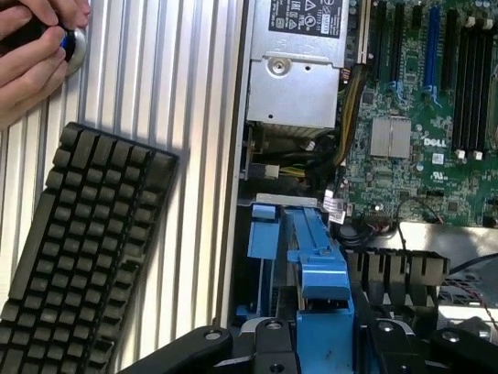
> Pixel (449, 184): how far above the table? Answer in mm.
It's 23 millimetres up.
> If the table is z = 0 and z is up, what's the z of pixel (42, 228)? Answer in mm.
Its height is 36 millimetres.
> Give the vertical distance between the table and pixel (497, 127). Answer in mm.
Its height is 28 millimetres.
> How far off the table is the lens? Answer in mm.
It's 419 millimetres up.
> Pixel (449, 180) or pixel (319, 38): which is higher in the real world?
It's pixel (319, 38).
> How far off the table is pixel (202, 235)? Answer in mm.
It's 0 millimetres up.
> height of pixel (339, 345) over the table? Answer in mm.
It's 309 millimetres up.
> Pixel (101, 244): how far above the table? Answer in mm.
It's 33 millimetres up.
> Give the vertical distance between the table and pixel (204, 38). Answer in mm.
Its height is 0 millimetres.
